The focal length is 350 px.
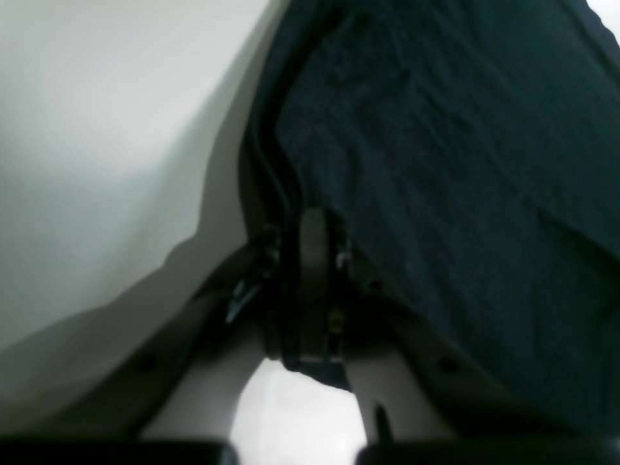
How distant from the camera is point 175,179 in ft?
0.41

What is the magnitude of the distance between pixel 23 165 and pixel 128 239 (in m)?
0.04

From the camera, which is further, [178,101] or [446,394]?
[178,101]

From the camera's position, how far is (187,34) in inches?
5.34

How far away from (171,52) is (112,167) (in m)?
0.05

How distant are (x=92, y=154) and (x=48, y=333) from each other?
5.7 cm

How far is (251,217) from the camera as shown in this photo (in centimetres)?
13.3

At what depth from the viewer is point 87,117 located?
0.375ft

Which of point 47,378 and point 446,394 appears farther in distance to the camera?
point 47,378

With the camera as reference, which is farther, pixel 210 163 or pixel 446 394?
pixel 210 163

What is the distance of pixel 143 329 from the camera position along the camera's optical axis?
0.11 m

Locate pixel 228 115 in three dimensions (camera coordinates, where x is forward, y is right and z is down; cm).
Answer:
(13.7, -3.2, -4.6)

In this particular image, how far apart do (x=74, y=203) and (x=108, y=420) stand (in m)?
0.08

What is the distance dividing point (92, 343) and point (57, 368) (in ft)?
0.04

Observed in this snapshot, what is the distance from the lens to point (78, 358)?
10.3cm

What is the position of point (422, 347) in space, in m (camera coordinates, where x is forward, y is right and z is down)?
(0.067, 0.021, 0.022)

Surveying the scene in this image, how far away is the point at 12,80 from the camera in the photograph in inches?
4.22

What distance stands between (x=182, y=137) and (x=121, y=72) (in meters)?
0.03

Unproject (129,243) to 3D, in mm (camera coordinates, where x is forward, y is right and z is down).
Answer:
(113, -59, 4)

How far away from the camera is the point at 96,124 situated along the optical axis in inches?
4.52

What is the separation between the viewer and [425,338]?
69 mm
